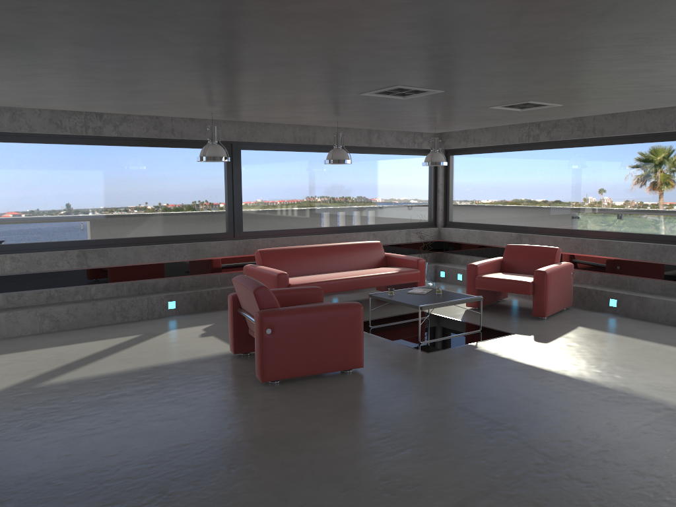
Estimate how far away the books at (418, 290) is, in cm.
751.8
